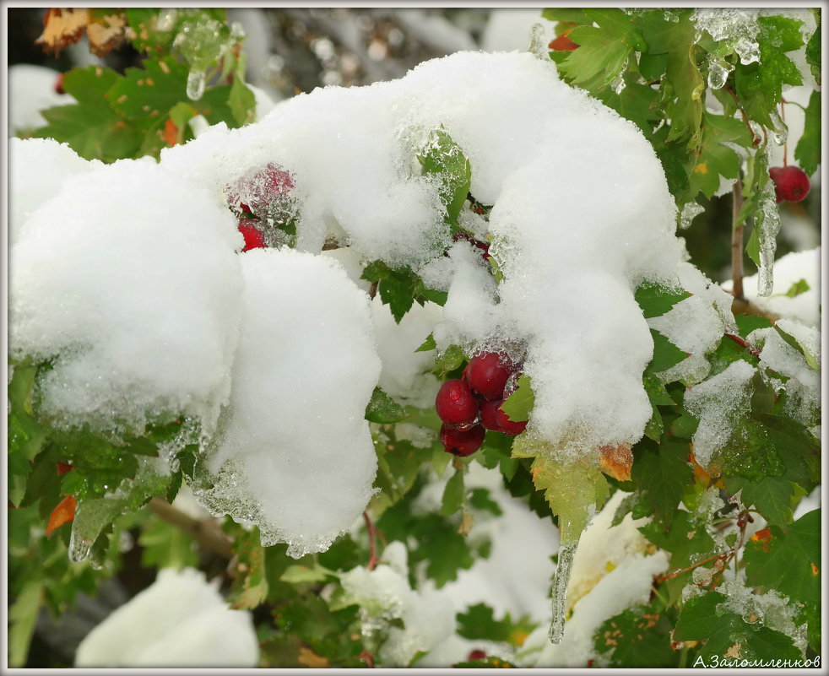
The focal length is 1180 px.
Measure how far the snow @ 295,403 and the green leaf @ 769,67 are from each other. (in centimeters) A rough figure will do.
18 cm

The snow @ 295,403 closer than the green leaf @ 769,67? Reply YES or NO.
YES

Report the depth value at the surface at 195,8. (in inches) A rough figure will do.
18 in

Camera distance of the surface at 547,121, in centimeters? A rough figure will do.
32 cm

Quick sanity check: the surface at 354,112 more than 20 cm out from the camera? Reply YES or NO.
YES

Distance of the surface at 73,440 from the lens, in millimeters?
273 mm

